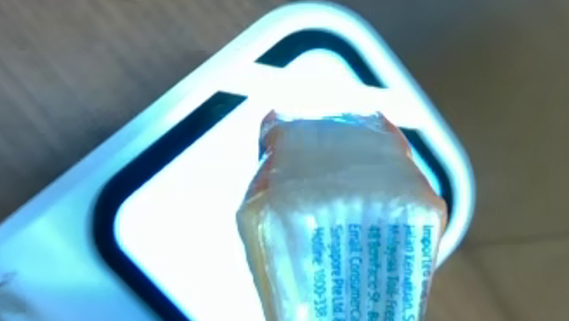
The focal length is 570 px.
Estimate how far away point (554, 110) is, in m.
0.21
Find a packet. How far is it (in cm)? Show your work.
Location: (342, 217)
Opposite edges: (256, 282), (429, 285)
Span in the image = √((429 - 256)² + (285 - 282)²) = 173 px
Actual span ≈ 2.0 cm
Depth = focal length × actual span / span in the image = 570 × 2.0 / 173 = 6.6 cm
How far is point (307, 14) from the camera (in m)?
0.15
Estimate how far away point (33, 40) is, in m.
0.19
